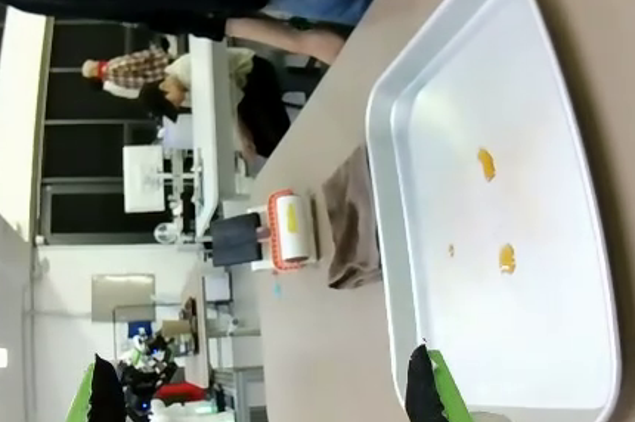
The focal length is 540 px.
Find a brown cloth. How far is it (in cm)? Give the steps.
Location: (349, 195)
Edge pixels: (347, 157), (355, 287)
Apparent span = sqrt((355 - 347)**2 + (287 - 157)**2) = 130 px
Real span ~ 17.3 cm
Distance = focal length * real span / apparent span = 540 * 17.3 / 130 = 71.9 cm
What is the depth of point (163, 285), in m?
5.348
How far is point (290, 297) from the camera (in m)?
1.023
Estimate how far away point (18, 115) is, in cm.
545.4
